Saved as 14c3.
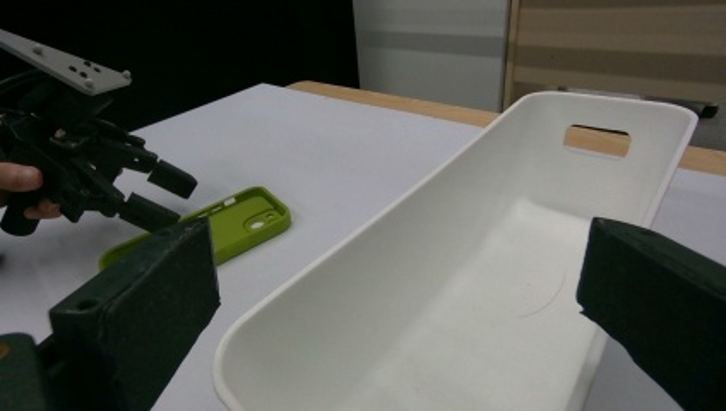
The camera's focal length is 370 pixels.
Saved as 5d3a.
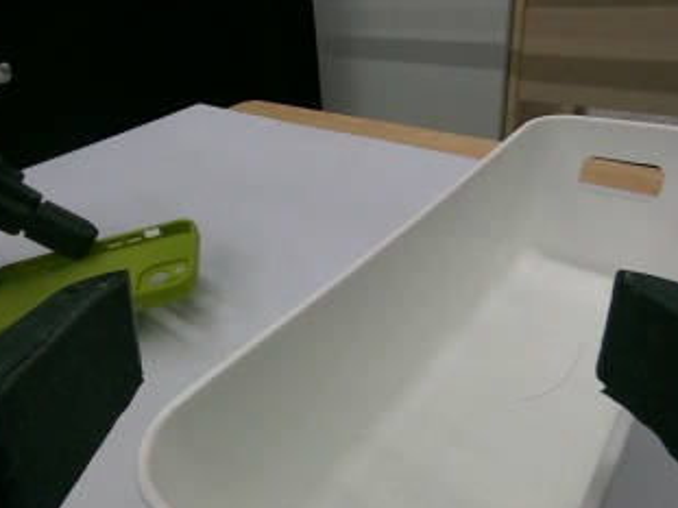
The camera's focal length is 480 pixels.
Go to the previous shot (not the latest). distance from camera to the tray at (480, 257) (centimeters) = 26.7
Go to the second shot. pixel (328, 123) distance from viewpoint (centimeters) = 65.1
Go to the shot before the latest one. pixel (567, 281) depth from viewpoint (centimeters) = 24.0
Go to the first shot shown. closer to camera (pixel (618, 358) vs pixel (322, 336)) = pixel (322, 336)
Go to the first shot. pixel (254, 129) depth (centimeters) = 54.1
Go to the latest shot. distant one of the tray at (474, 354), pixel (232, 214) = pixel (232, 214)
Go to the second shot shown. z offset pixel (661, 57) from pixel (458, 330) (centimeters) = 92.9
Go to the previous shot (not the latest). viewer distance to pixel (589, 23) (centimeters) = 119.8
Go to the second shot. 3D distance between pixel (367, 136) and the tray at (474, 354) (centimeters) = 39.3
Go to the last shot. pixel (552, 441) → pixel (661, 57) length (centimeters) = 133.9
